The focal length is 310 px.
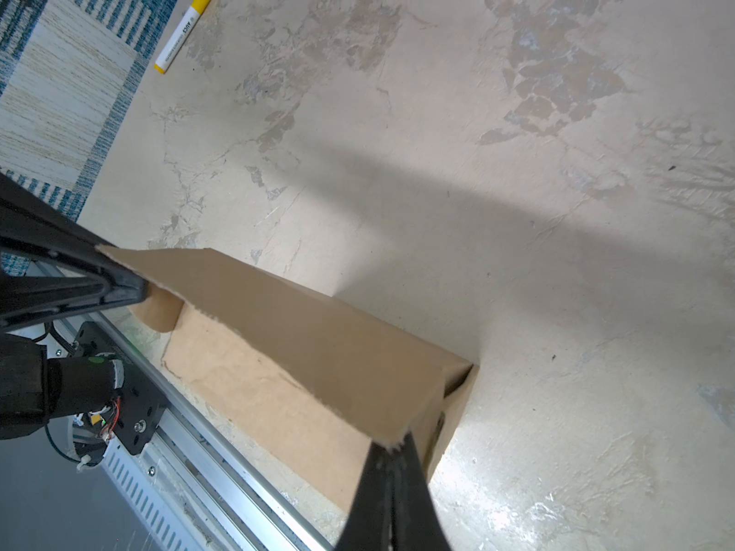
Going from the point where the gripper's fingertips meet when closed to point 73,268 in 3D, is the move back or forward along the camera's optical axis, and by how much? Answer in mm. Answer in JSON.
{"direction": "forward", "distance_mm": 43}

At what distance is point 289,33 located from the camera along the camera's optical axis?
0.40 meters

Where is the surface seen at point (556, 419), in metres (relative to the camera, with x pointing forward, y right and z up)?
(0.222, 0.141, -0.101)

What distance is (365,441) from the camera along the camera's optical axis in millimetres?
118

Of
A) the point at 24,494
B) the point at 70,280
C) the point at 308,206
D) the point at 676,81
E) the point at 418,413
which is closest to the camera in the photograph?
the point at 418,413

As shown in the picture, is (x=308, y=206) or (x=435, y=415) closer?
(x=435, y=415)

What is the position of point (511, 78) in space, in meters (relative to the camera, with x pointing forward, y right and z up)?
(0.274, 0.133, 0.170)

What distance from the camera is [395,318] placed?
0.940 ft

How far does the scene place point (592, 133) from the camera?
9.41 inches

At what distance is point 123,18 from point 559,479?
0.82 metres

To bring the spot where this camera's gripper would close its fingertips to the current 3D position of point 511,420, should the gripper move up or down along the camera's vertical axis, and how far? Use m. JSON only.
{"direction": "down", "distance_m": 0.056}

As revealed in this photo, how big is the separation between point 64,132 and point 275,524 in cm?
64.4

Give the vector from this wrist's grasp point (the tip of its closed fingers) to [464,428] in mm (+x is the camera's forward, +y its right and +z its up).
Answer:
(154, 73, -67)

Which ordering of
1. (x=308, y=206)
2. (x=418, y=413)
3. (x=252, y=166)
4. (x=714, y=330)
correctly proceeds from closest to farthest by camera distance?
(x=418, y=413) → (x=714, y=330) → (x=308, y=206) → (x=252, y=166)

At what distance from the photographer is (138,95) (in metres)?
0.52

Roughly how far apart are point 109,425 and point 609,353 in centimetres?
54.1

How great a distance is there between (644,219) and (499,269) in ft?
0.36

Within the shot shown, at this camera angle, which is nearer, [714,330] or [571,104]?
[714,330]

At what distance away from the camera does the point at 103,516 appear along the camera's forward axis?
40.1cm

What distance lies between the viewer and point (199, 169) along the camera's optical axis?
0.43m

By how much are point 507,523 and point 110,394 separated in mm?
456

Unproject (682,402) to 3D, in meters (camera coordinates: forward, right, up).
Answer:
(0.193, 0.212, -0.080)

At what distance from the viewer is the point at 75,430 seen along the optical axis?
44.0 cm

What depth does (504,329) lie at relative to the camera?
24.6cm

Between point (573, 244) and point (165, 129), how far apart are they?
550 mm

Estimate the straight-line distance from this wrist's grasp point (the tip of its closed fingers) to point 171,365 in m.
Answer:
0.13
